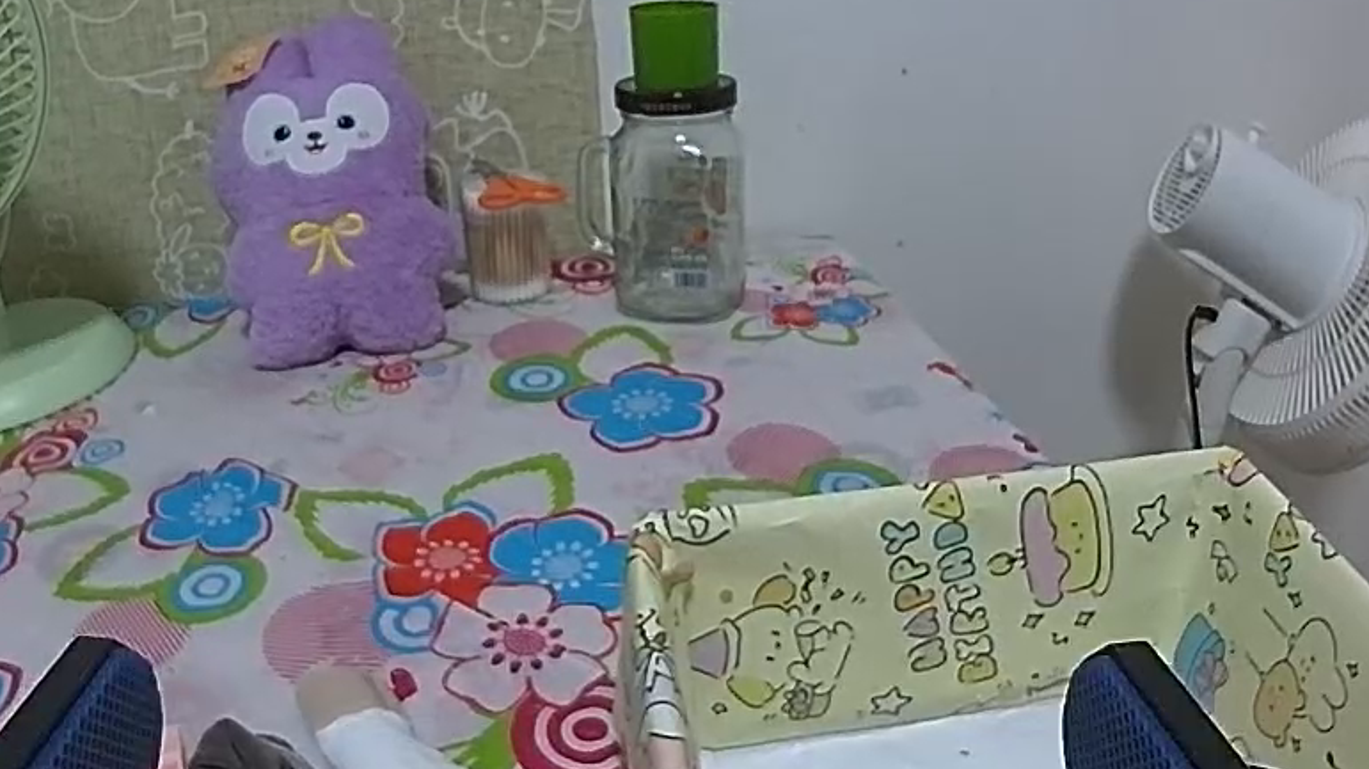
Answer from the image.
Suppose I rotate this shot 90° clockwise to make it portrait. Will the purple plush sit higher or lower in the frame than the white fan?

Higher

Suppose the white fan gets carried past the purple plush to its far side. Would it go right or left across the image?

Left

